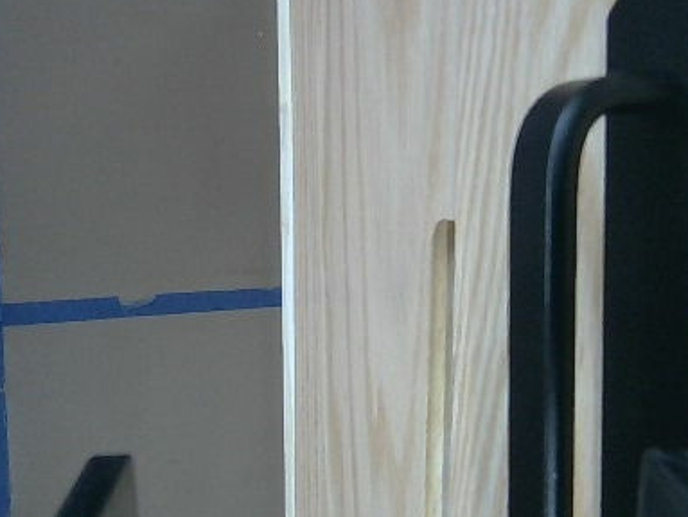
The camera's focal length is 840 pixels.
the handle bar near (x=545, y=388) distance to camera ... 6.0 inches
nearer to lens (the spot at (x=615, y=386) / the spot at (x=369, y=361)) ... The spot at (x=615, y=386)
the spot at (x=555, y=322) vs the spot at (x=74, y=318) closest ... The spot at (x=555, y=322)
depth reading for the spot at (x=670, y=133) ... 6.3 inches
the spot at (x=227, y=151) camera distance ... 14.7 inches
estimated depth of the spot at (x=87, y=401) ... 14.3 inches
